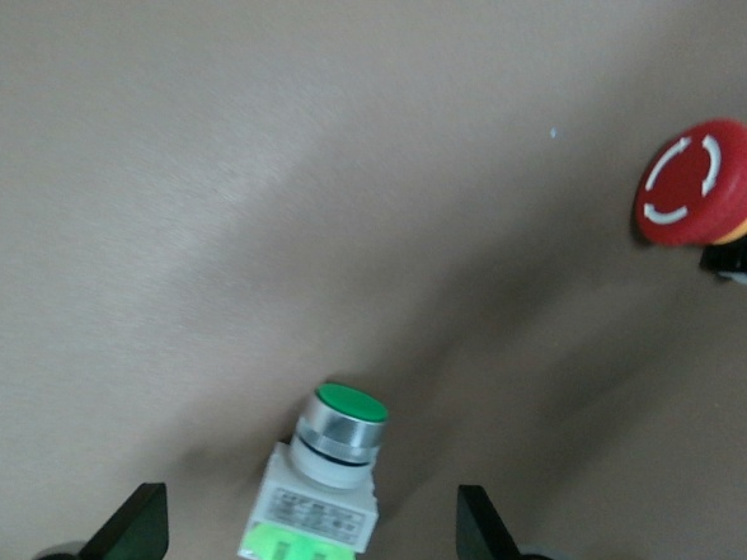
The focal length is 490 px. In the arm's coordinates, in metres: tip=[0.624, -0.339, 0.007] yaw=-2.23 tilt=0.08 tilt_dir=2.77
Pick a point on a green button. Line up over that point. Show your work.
Green button: pixel (319, 504)
Going straight down, the gripper lands at: (313, 496)
Offset right in the image ≈ 0.002 m
Offset up in the image ≈ 0.002 m
Image right, in the arm's axes = (cos(yaw), sin(yaw)) = (cos(-2.23), sin(-2.23)) = (-0.612, -0.790)
Image up, in the arm's axes = (-sin(yaw), cos(yaw)) = (0.790, -0.612)
Move = offset right × image right + offset up × image up = 0.002 × (-0.612, -0.790) + 0.002 × (0.790, -0.612) = (0.000, -0.003) m
Target = tip + move = (0.624, -0.339) + (0.000, -0.003) = (0.624, -0.342) m
Distance to move = √(0.000² + (-0.003)²) = 0.003 m
Lined up before the move (within 0.02 m)? 0.003 < 0.02, so yes
